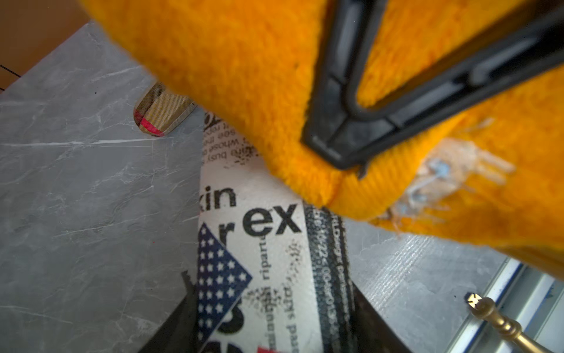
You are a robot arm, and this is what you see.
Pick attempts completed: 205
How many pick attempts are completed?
205 pick attempts have been completed.

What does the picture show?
A fuzzy orange cloth is close to the camera, above an item printed with letters and a starred blue patch, on a grey marbled surface.

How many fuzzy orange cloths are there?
Just one.

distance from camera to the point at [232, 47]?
46 mm

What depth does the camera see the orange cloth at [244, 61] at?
47 mm

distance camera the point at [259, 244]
71 mm

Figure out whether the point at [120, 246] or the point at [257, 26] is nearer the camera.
the point at [257, 26]

